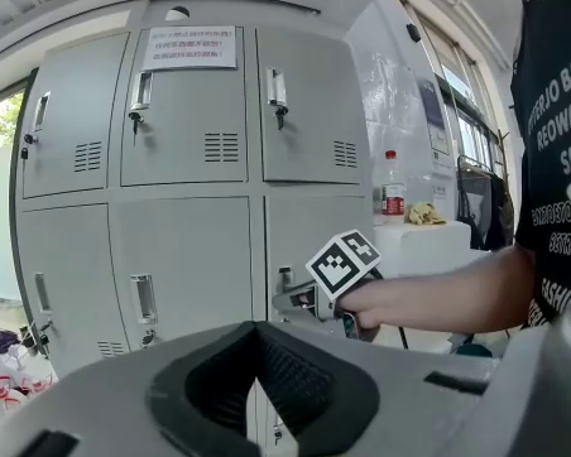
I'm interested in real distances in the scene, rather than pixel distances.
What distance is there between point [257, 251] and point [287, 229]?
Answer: I get 0.081 metres.
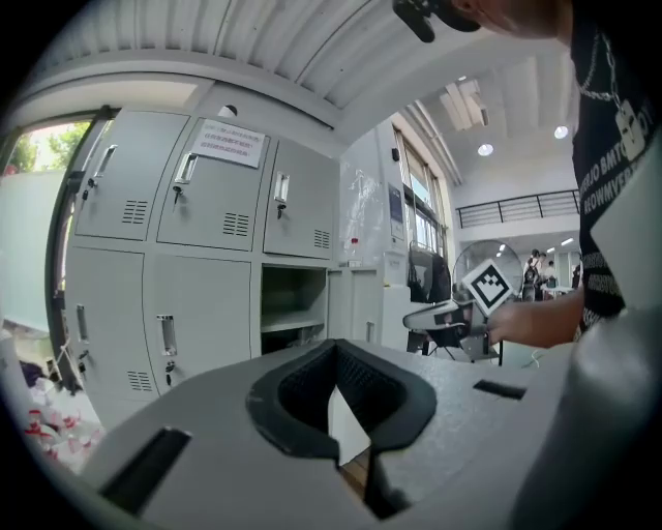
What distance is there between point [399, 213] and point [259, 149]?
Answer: I get 1.796 metres.
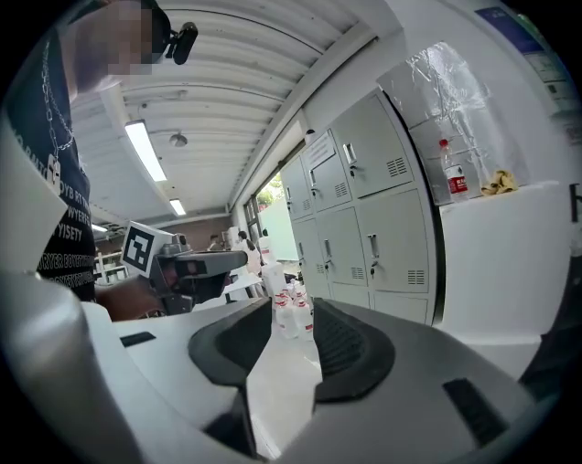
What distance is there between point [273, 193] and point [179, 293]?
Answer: I get 2.942 metres.
